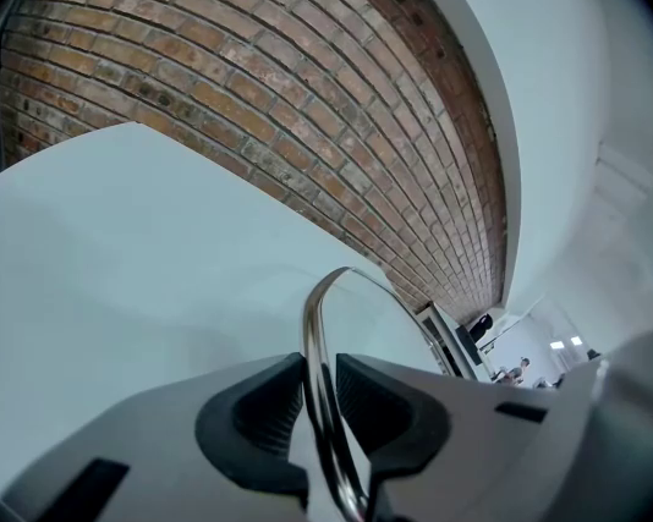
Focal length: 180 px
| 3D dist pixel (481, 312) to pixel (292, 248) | 3083 mm. |
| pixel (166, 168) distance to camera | 206 mm. |
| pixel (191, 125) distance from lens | 329 mm. |
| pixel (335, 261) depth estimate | 430 mm. |
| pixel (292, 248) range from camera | 326 mm. |
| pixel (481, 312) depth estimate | 2216 mm. |
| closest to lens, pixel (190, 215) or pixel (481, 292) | Pixel (190, 215). |
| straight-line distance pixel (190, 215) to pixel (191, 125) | 349 mm. |
